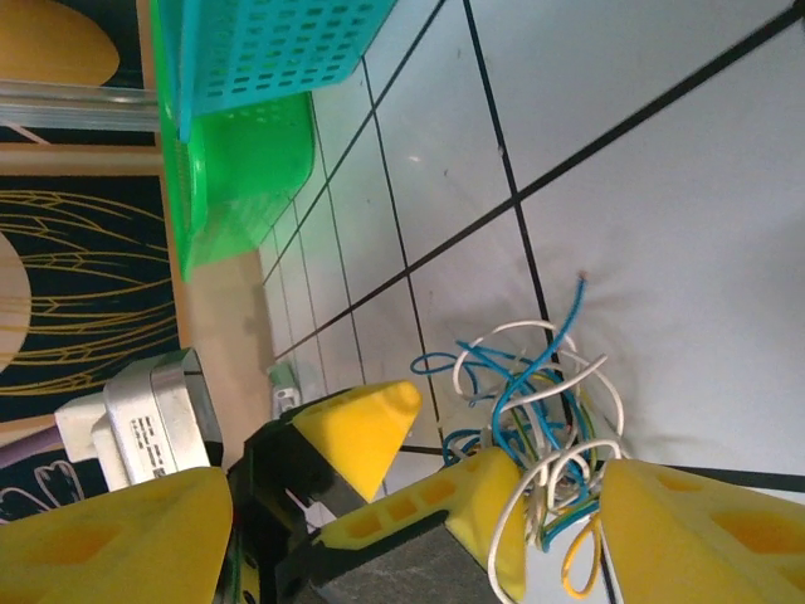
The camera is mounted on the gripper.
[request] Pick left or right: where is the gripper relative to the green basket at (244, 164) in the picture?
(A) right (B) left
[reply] A
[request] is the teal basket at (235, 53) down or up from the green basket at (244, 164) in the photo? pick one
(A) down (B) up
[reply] B
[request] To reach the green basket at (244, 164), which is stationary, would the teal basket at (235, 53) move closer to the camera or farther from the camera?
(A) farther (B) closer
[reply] A
